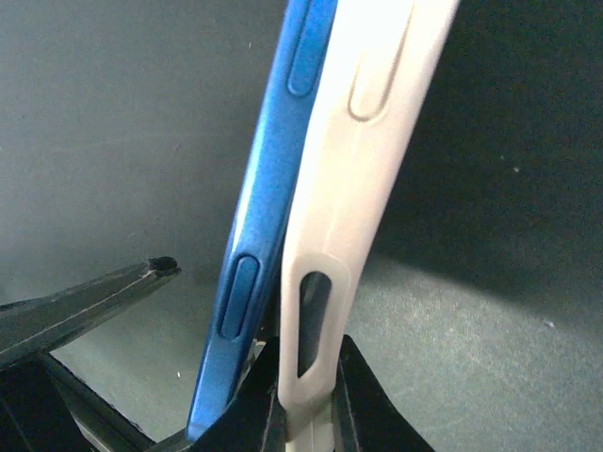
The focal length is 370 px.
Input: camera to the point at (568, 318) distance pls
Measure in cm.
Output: 9.9
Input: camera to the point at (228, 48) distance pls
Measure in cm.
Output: 12.8
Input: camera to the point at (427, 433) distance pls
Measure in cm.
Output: 12.9
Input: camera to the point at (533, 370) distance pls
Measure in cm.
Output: 10.7
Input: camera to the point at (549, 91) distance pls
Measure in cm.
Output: 8.8
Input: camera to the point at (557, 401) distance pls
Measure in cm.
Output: 10.6
